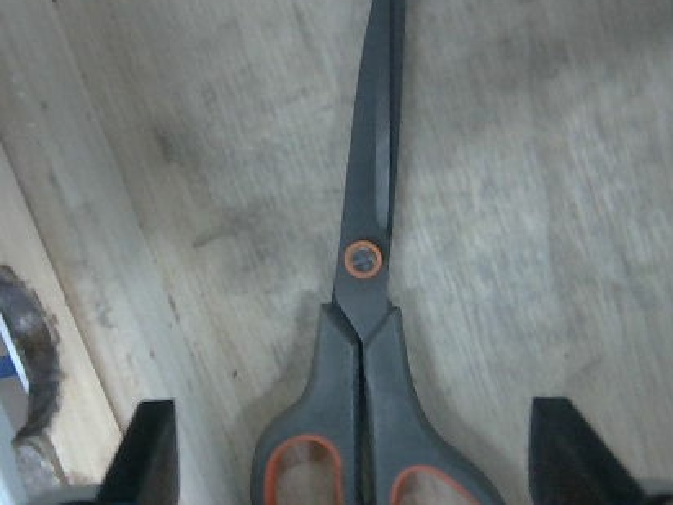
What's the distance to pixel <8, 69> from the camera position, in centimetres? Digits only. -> 17.9
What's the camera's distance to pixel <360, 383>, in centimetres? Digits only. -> 21.9
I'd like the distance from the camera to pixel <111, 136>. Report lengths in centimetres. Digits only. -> 21.5
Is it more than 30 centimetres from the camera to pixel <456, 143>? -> no
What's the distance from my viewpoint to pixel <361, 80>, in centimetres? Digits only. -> 19.9
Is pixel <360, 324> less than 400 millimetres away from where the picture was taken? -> yes
